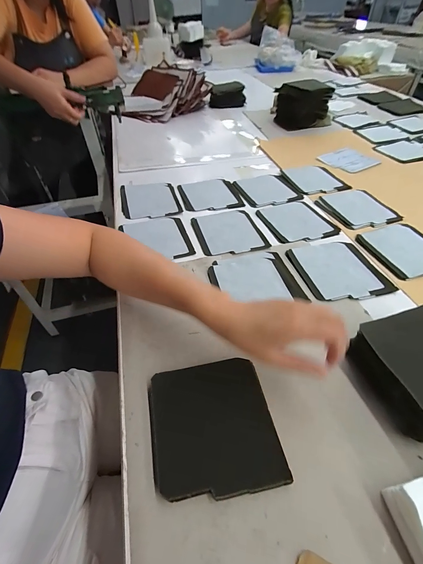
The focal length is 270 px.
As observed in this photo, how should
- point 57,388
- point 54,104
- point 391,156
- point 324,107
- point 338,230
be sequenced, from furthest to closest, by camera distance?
1. point 324,107
2. point 391,156
3. point 54,104
4. point 338,230
5. point 57,388

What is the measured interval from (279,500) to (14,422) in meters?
0.372

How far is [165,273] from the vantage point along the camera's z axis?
345 millimetres

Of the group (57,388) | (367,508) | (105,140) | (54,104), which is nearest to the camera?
(367,508)

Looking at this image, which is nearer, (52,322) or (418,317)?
(418,317)

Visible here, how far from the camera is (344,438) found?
296 mm

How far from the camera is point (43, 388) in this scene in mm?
404

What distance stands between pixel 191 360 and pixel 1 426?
290 mm

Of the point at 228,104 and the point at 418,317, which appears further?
the point at 228,104

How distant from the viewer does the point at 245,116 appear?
1.058 meters

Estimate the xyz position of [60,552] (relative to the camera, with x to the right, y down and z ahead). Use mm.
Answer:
(-193, 346, 344)

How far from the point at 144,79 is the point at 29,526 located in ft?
4.599

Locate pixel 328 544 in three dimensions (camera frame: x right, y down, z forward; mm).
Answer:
(105, 235, 241)

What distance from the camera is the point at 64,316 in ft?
3.763

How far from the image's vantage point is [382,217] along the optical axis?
0.571 m

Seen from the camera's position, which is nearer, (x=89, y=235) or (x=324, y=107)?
(x=89, y=235)

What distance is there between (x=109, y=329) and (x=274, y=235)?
3.040 feet

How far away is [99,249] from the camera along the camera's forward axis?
357 millimetres

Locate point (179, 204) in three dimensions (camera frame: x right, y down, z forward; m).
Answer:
(-0.074, -0.179, 0.622)

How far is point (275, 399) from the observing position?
322mm

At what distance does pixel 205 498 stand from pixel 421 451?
0.762 ft

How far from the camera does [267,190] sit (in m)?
0.672

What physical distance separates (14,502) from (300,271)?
0.509 metres
